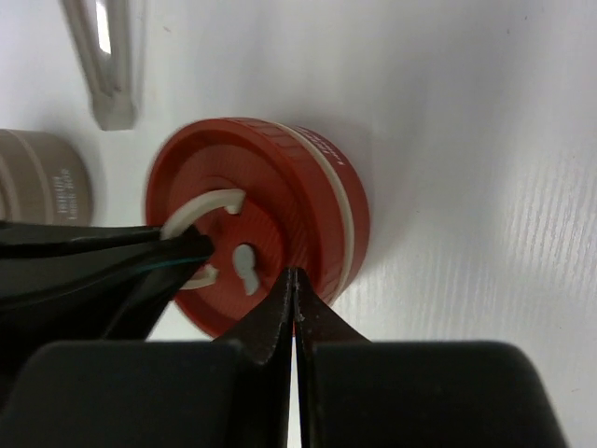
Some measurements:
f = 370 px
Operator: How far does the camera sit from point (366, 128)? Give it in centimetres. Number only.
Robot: 19.9
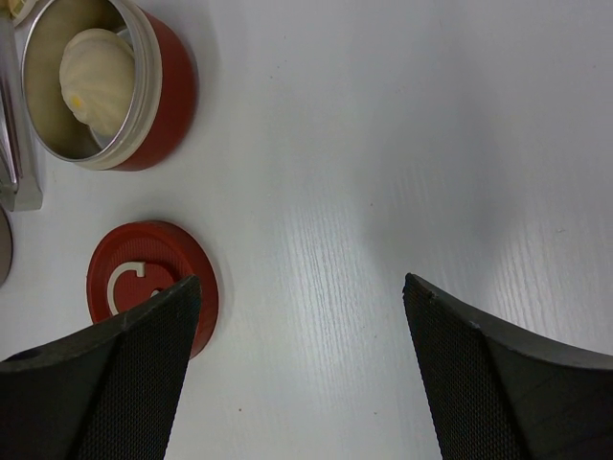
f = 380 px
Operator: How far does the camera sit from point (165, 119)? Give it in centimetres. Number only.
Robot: 24.3
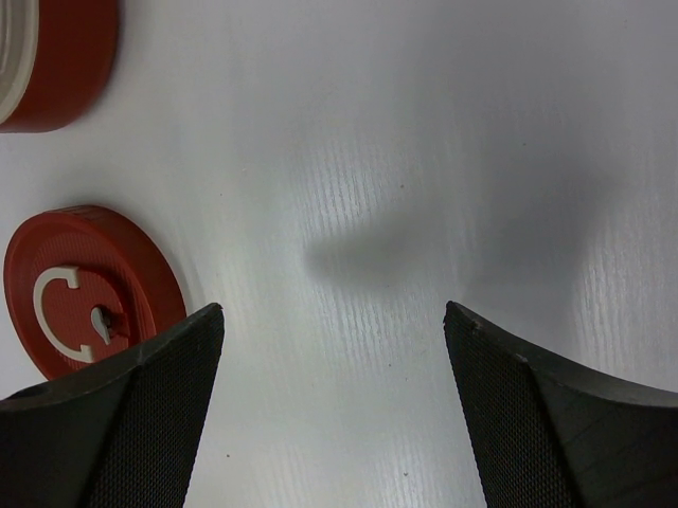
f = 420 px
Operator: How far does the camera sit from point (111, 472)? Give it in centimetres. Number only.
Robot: 7.6
